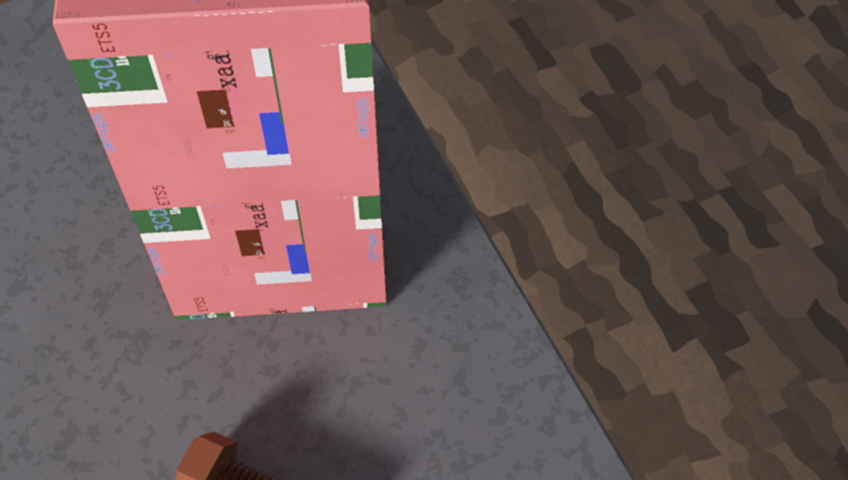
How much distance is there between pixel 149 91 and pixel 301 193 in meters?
0.071

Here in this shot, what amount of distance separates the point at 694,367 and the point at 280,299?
2.951 ft

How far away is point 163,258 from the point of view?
16.26 inches

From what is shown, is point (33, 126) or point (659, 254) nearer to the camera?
point (33, 126)

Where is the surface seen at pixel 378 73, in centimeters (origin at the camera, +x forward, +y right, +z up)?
(52.1, -2.1, 7.7)

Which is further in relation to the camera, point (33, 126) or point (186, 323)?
point (33, 126)

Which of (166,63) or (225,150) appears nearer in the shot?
(166,63)

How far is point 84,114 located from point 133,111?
0.605ft

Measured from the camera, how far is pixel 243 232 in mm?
402

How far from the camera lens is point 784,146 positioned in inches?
55.79

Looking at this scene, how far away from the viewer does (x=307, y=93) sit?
1.104ft

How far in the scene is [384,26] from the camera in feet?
4.972

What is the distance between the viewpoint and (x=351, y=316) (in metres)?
0.458

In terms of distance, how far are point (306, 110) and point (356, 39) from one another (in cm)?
3.5

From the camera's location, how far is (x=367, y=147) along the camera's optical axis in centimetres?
36.3

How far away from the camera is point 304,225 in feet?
1.314

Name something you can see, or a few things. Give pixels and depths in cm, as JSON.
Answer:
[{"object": "box", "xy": [239, 145], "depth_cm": 35.6}]

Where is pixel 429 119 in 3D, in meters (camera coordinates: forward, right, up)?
(1.437, 0.007, 0.153)
